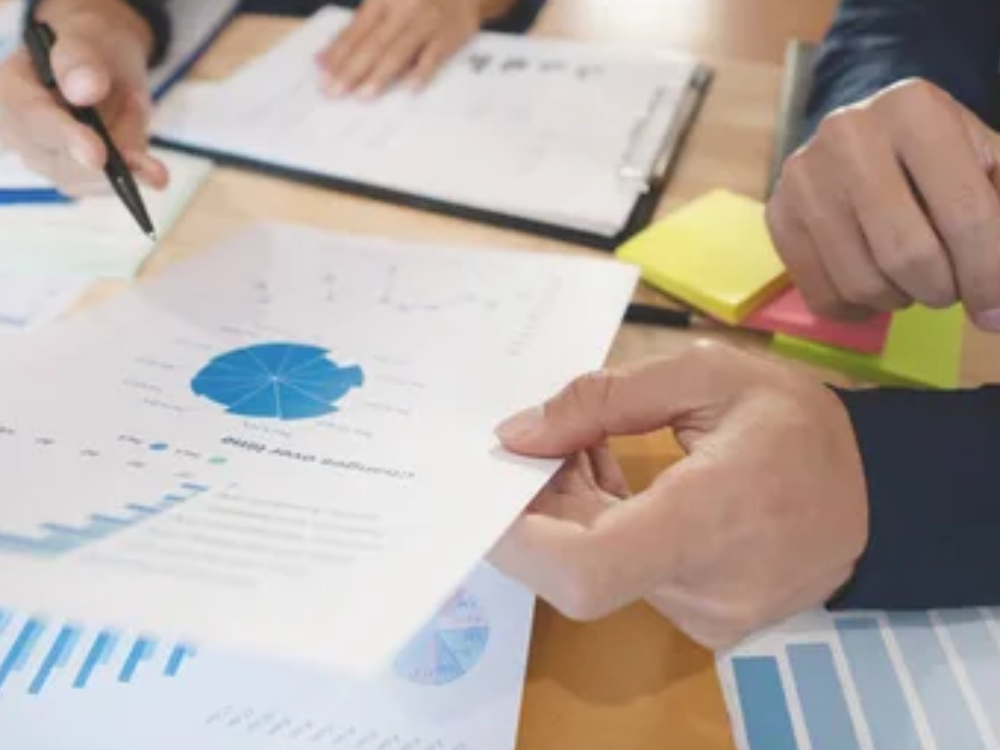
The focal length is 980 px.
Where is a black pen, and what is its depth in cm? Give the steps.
Pixel: (89, 122)
Opposite edges: (27, 25), (157, 236)
Size in the image = √((157 − 27)² + (236 − 25)²) = 248 px
Real size ≈ 12.0 cm
Depth = focal length × real size / size in the image = 980 × 12.0 / 248 = 47.4 cm
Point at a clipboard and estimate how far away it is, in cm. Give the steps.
Pixel: (507, 219)
Opposite edges: (154, 142), (672, 172)
Size in the image = √((672 − 154)² + (172 − 142)²) = 519 px
Real size ≈ 27.5 cm
Depth = focal length × real size / size in the image = 980 × 27.5 / 519 = 51.9 cm
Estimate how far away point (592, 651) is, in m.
0.333
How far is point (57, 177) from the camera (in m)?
0.507
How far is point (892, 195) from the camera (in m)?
0.385
